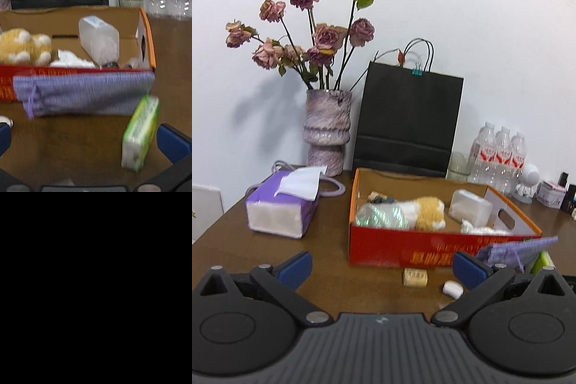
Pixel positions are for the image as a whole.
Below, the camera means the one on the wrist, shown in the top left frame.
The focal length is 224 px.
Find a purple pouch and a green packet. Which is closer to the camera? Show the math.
Purple pouch: pixel (84, 94), depth ~ 22.4 cm
Green packet: pixel (141, 135), depth ~ 18.9 cm
Depths: 18.9 < 22.4
Answer: green packet
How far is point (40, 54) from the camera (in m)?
0.361
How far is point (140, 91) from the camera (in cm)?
22.3
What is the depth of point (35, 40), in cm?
35.7
